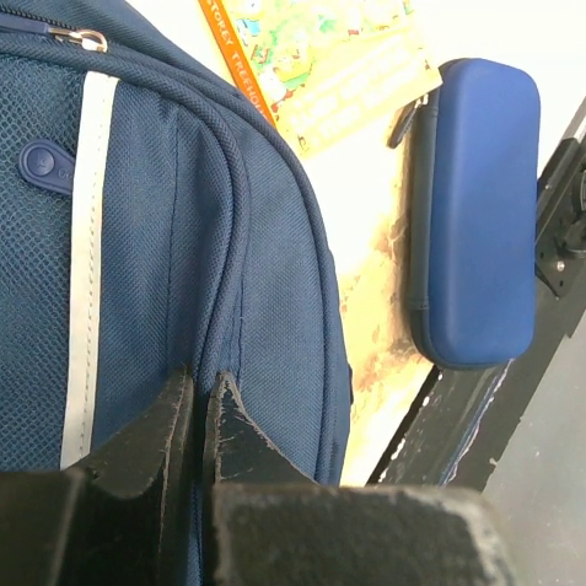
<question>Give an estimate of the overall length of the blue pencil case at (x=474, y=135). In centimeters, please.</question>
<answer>21.6 cm</answer>
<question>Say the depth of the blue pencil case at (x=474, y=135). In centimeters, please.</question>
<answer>32.9 cm</answer>
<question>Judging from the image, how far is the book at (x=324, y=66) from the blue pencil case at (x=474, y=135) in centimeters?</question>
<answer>12.3 cm</answer>
